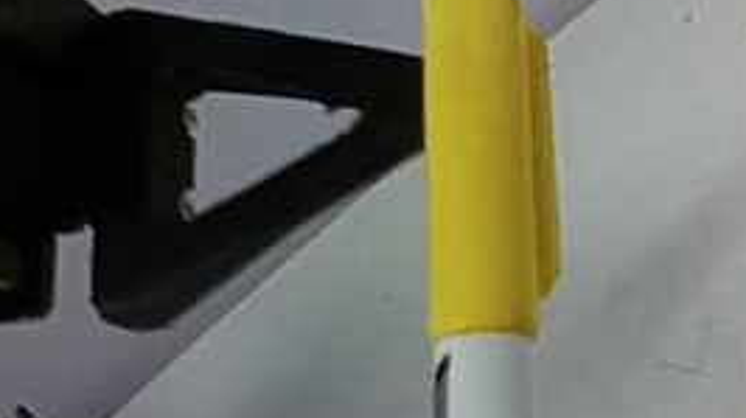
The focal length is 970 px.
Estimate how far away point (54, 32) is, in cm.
17.0
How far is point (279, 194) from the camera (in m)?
0.174
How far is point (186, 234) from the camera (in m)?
0.178
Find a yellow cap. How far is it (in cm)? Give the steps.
Pixel: (489, 102)
Opposite edges: (428, 159), (554, 155)
Size in the image = sqrt((554 - 428)**2 + (159 - 155)**2) = 126 px
Real size ~ 1.4 cm
Distance = focal length * real size / size in the image = 970 * 1.4 / 126 = 10.8 cm
